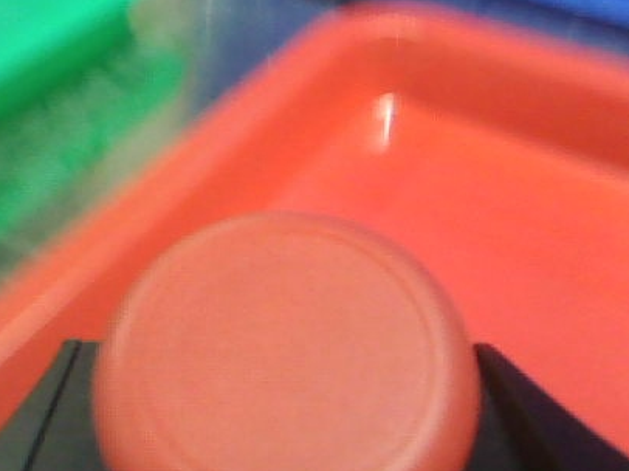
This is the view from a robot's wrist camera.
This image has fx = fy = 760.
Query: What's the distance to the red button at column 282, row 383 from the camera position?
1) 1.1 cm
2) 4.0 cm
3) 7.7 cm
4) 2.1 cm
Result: 3)
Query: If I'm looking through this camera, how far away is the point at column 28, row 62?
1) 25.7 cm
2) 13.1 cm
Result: 1)
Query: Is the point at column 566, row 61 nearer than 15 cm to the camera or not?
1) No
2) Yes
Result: 1)
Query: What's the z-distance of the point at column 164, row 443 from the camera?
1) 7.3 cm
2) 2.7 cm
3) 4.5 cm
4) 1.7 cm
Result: 1)
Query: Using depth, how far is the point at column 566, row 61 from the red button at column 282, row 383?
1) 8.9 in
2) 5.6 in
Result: 1)
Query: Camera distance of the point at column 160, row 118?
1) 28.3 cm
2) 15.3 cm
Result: 1)
